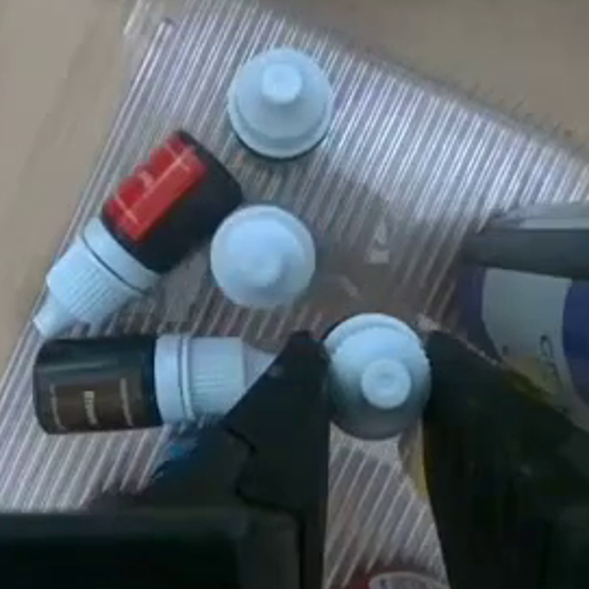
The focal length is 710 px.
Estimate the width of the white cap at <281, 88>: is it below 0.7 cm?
No
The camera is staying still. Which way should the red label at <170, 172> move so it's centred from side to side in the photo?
Right
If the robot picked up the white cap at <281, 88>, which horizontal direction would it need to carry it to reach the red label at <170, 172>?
Left
